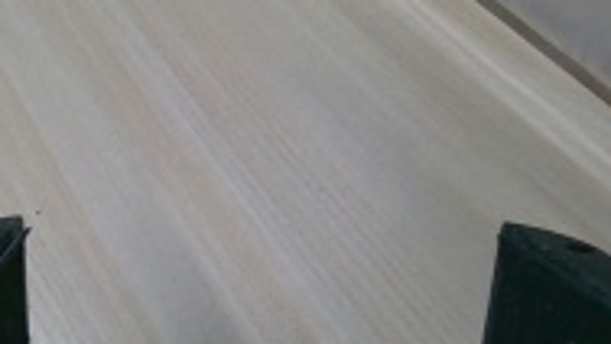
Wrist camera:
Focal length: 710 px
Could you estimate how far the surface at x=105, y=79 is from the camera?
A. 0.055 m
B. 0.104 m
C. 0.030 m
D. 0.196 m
D

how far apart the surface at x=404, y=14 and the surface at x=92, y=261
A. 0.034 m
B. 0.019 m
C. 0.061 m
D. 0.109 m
D

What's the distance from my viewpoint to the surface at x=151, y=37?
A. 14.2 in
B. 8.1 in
B

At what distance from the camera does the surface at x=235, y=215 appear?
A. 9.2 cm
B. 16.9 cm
B

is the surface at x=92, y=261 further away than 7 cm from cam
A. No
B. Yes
B

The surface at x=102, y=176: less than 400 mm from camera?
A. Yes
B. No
A

